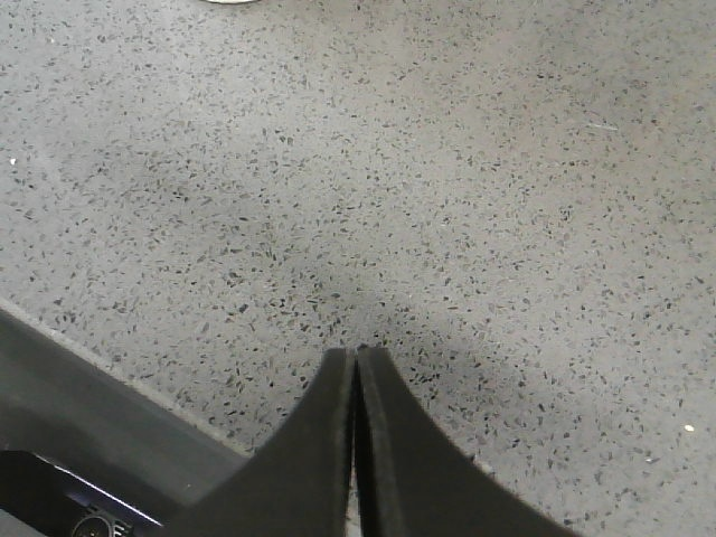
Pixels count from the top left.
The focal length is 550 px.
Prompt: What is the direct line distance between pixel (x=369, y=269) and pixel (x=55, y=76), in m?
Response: 0.162 metres

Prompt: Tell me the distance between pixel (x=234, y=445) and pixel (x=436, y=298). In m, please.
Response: 0.092 metres

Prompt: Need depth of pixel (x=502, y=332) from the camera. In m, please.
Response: 0.214 metres

